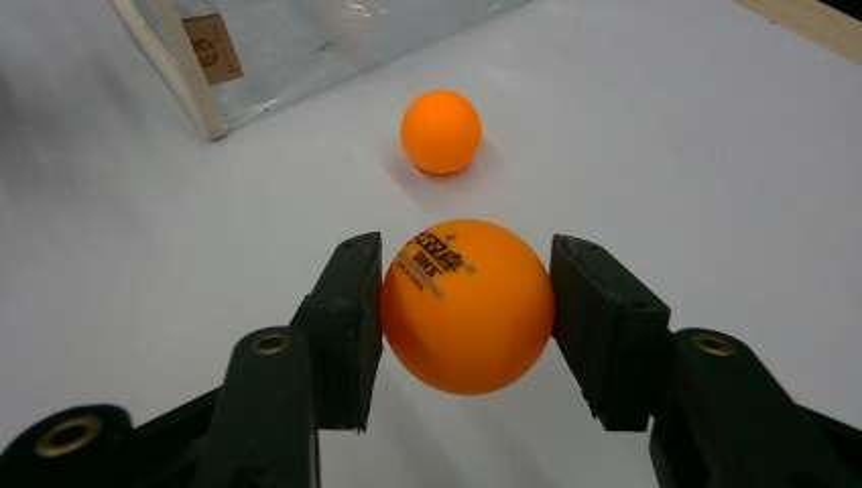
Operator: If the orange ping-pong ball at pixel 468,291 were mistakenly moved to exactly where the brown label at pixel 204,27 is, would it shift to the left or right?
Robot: left
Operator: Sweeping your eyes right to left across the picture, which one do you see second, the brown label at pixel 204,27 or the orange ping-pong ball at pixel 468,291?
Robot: the brown label
